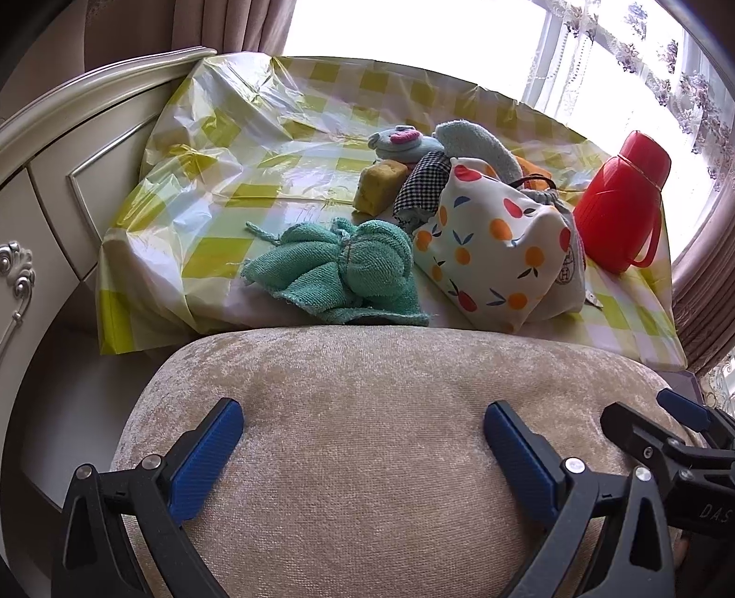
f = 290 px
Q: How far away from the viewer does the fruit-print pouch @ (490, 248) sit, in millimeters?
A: 174 millimeters.
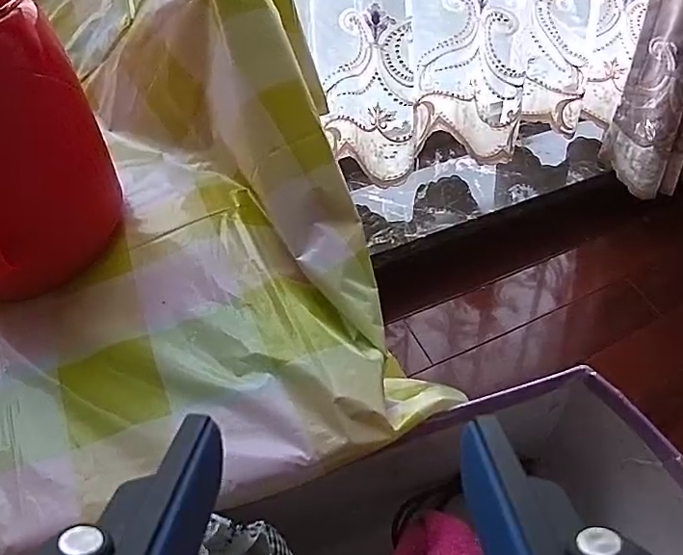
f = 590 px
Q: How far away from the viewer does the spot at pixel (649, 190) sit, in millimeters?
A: 1148 millimeters.
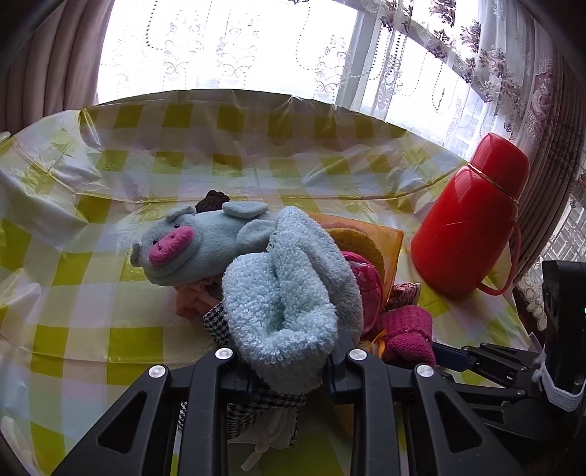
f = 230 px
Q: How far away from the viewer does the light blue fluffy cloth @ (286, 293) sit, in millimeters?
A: 86 millimeters.
